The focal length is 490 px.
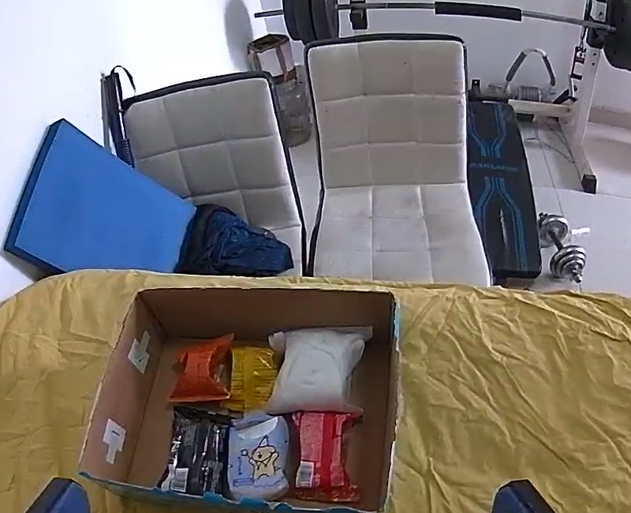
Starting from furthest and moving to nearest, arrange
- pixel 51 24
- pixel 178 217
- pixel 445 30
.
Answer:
pixel 445 30 > pixel 178 217 > pixel 51 24

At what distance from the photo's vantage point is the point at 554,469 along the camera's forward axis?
0.474 meters

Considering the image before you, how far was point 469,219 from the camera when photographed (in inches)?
45.85

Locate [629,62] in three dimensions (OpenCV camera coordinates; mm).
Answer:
(1194, -801, 1479)

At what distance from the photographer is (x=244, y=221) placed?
47.75 inches

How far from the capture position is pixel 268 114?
1040mm

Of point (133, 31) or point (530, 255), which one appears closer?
point (133, 31)

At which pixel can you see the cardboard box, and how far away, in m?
[108, 385], 0.512 m

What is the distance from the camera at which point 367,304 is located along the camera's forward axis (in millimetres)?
552

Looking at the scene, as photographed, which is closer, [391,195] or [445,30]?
[391,195]

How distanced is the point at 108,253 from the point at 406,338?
620mm

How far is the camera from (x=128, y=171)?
0.972 metres

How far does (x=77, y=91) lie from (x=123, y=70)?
0.143 metres

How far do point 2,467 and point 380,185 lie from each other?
1.079 meters

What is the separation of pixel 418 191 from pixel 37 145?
2.980 ft

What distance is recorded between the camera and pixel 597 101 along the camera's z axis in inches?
81.08

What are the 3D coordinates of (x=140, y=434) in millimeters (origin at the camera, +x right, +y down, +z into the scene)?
(-224, 221, 558)

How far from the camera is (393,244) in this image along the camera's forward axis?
1.139 metres
